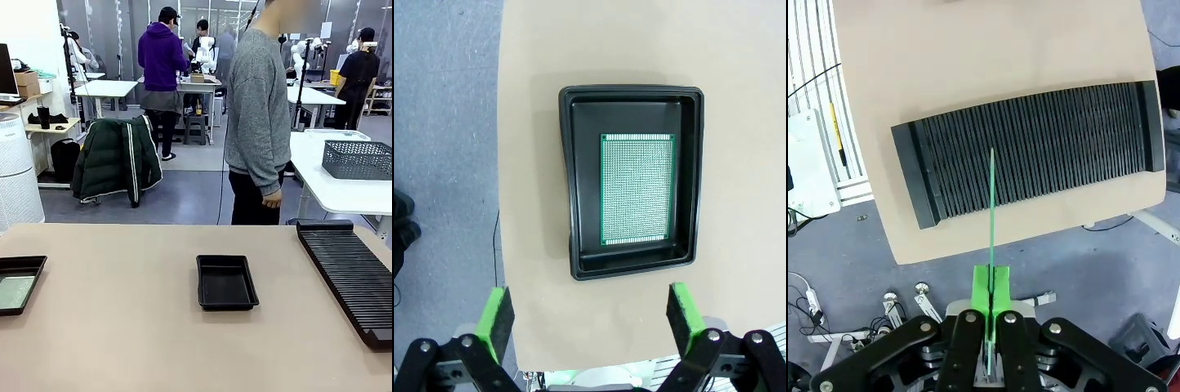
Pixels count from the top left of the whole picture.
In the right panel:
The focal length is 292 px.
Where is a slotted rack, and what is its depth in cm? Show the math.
Position in the image: (1035, 152)
Edge pixels: (1019, 97), (1043, 194)
Apparent size = √((1043 − 1019)² + (194 − 97)²) = 100 px
Physical size ≈ 17.7 cm
Depth = focal length × physical size ÷ apparent size = 292 × 17.7 ÷ 100 = 51.7 cm
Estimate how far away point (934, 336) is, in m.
0.094
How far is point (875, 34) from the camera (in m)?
0.424
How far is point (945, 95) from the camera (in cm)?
47.3
